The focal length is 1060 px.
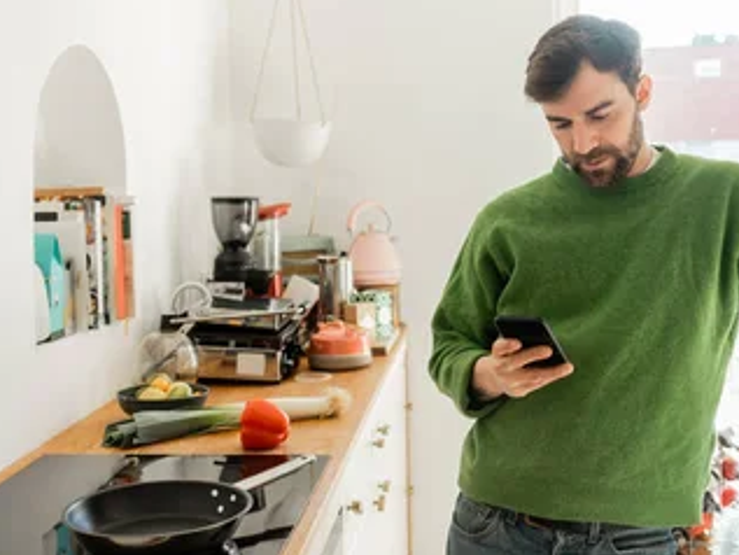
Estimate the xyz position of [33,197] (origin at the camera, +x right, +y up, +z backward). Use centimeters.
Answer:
(-63, 15, -201)

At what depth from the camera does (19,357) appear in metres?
1.87

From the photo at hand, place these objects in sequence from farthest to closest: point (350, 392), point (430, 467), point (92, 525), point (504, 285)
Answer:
point (430, 467), point (350, 392), point (504, 285), point (92, 525)

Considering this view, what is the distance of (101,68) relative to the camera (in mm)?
2276

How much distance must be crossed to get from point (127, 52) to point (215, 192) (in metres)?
0.87

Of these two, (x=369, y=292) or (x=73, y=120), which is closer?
(x=73, y=120)

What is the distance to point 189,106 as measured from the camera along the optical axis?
2931mm

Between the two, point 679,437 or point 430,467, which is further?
point 430,467

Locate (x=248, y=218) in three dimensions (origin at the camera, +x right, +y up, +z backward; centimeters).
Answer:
(-33, 16, -285)

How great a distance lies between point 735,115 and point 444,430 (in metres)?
1.46

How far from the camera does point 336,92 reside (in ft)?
10.8

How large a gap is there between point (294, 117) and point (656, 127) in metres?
1.26

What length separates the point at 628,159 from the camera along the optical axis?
1575 millimetres

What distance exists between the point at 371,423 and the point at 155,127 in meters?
0.94

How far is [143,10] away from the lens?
2508 millimetres

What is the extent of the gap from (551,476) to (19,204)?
101 centimetres

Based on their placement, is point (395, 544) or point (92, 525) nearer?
point (92, 525)

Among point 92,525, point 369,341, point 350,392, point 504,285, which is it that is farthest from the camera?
point 369,341

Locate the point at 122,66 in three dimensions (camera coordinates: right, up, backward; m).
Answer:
(-0.55, 0.47, -2.37)

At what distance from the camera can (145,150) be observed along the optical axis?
2555mm

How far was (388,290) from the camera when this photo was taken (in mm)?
3149

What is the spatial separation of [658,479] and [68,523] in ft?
2.67

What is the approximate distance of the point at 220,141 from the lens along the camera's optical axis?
3.27m
